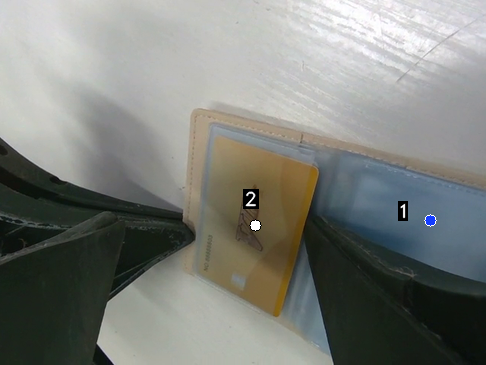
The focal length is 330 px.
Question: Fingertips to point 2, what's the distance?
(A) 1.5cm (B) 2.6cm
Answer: B

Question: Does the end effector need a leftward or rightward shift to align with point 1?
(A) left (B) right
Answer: B

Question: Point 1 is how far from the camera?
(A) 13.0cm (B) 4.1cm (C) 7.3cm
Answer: A

